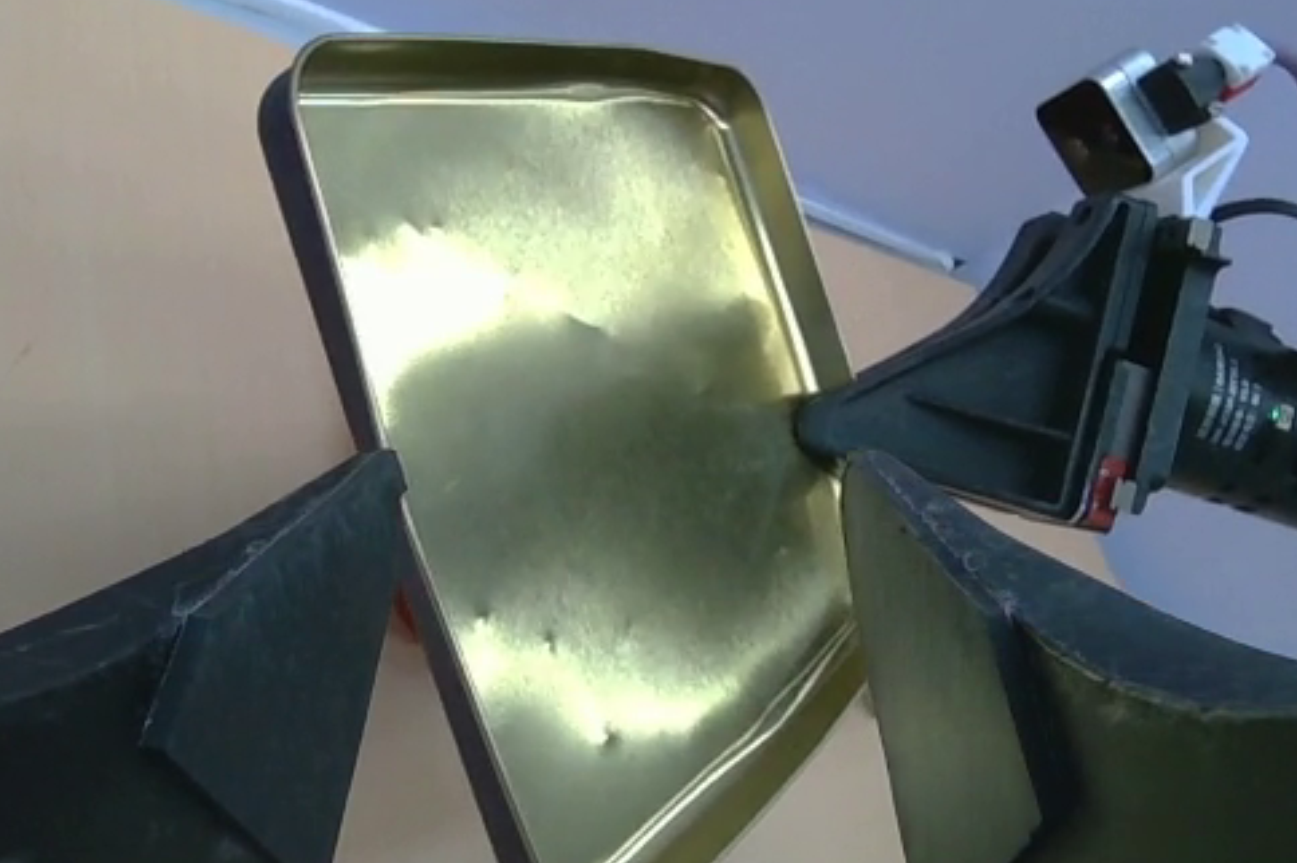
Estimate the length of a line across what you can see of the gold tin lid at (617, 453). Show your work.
True span ≈ 18.0 cm
Endpoints: (488, 41), (738, 834)
Span in pixels = √((738 − 488)² + (834 − 41)²) = 831 px
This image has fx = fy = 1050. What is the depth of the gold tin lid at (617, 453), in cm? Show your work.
Distance from the camera = focal length × true span ÷ span in pixels = 1050 × 18.0 ÷ 831 = 22.7 cm
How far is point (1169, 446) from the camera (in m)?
0.299
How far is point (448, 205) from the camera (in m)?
0.219
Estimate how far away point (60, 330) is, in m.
0.364
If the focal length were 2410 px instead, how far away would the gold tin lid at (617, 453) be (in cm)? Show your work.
Distance from the camera = focal length × true span ÷ span in pixels = 2410 × 18.0 ÷ 831 = 52.2 cm
